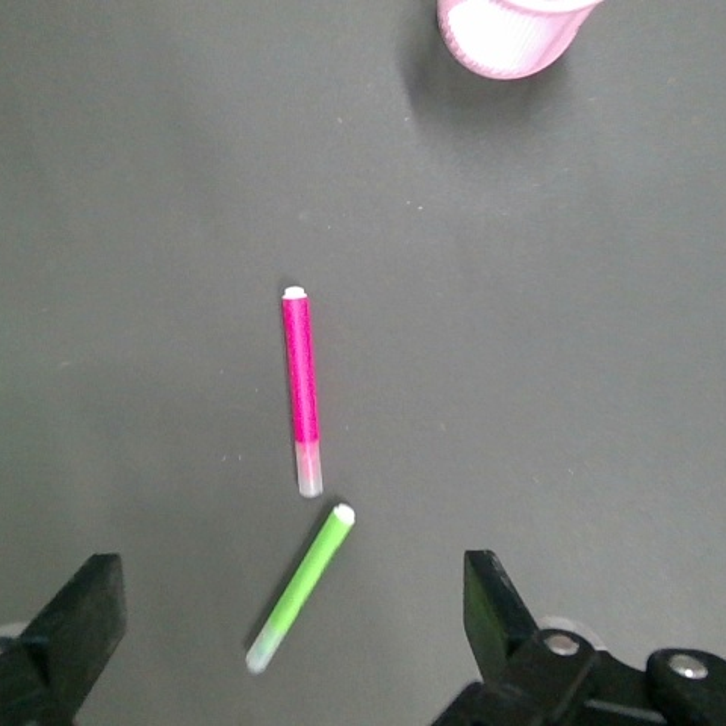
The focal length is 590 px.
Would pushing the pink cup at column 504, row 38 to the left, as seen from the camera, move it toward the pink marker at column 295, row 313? Yes.
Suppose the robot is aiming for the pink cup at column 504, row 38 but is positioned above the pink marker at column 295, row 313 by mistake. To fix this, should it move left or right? Right.
